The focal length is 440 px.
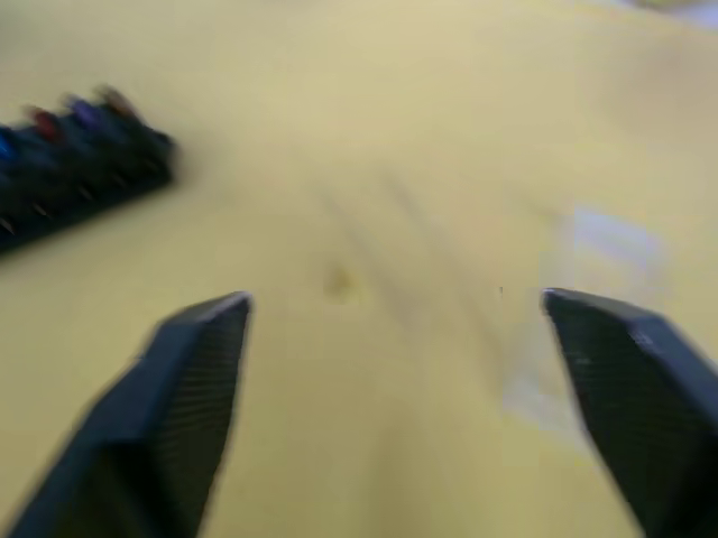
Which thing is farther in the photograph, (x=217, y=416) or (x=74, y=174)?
(x=74, y=174)

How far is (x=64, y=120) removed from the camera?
0.180m

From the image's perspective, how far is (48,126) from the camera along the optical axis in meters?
0.174

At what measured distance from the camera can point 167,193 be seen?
0.204 meters

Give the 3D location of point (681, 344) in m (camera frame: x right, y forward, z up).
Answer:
(0.050, 0.068, -0.013)

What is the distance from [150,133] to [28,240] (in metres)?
0.067

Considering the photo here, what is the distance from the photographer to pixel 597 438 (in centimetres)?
8.3

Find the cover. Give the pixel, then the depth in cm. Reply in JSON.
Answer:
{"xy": [583, 324], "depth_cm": 8.7}

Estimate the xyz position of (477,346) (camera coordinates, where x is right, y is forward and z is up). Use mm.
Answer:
(44, 165, -31)

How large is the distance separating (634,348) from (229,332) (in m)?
0.072

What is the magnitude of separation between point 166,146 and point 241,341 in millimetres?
135

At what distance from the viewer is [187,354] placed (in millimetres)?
66

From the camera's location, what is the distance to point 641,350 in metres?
0.068

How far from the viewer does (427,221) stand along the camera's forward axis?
0.205m

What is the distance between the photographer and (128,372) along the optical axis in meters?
0.063

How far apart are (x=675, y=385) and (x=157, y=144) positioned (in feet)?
0.645
